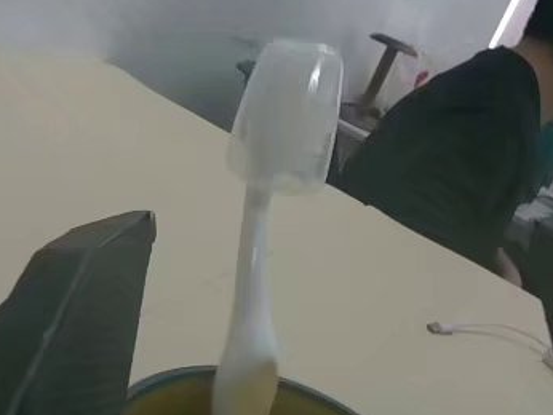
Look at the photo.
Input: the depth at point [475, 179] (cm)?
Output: Around 89 centimetres
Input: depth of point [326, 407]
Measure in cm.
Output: Around 17 centimetres
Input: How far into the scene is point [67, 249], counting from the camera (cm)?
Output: Around 8 centimetres
